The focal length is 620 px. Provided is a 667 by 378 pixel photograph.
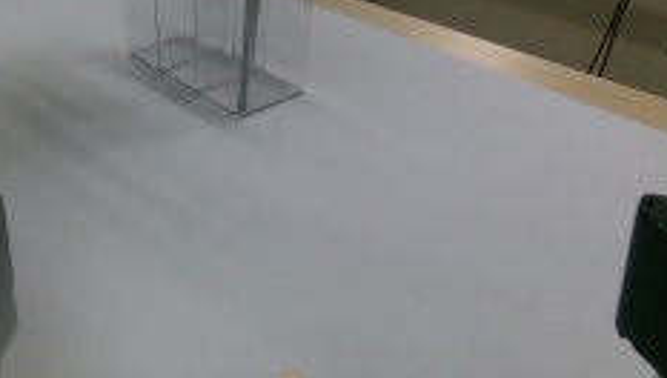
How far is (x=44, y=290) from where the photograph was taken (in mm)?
239

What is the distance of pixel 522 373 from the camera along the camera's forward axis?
0.775 feet

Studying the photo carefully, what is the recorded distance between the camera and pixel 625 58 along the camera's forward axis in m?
1.48

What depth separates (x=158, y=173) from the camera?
31.5 cm

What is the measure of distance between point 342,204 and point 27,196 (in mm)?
154

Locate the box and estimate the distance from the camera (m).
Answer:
[218,4], 0.348 m

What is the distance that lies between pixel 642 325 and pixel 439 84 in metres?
0.35

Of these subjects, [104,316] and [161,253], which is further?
[161,253]

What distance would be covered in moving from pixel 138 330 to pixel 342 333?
0.253 feet

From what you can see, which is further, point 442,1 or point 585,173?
point 442,1

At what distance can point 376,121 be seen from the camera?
382mm

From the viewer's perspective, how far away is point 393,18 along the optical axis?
1.965ft

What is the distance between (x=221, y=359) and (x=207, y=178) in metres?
0.12

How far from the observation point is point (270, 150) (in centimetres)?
34.4

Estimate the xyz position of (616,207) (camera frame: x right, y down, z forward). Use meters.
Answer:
(0.141, 0.009, 0.333)

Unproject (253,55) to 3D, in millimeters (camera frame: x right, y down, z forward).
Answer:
(-48, -78, 359)

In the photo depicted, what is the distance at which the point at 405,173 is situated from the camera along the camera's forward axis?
1.114ft

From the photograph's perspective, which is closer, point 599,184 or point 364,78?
point 599,184
